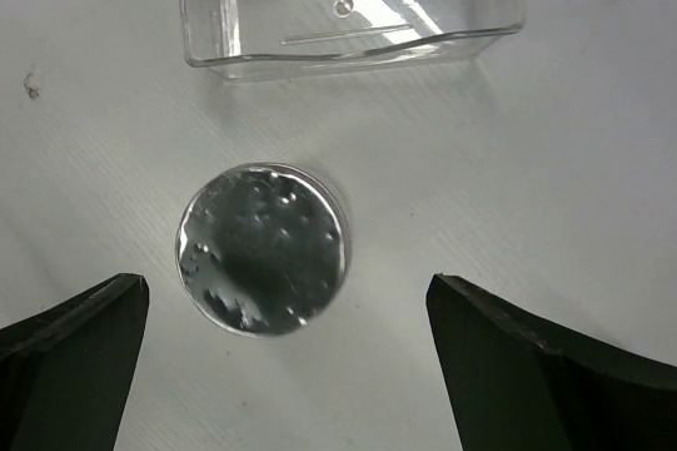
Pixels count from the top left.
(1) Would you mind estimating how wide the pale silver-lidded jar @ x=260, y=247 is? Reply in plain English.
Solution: A grasp on the pale silver-lidded jar @ x=260, y=247 requires a jaw opening of about 6 centimetres.
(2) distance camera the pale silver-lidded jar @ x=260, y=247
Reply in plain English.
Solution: From where the picture was taken, the pale silver-lidded jar @ x=260, y=247 is about 16 centimetres away.
